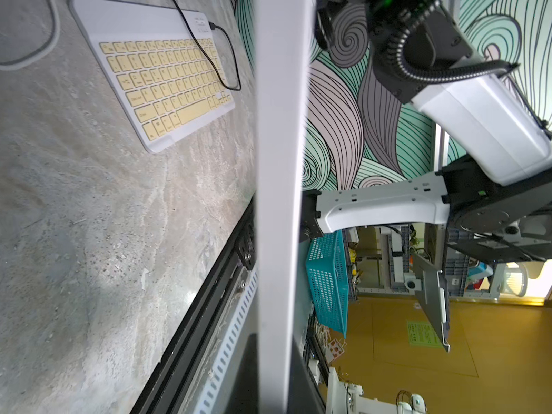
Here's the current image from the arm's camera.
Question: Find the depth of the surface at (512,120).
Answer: 249 mm

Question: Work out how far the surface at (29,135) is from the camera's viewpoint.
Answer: 182 mm

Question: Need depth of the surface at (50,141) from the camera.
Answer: 194 mm

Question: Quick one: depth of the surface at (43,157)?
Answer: 188 mm

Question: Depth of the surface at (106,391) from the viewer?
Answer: 214 mm

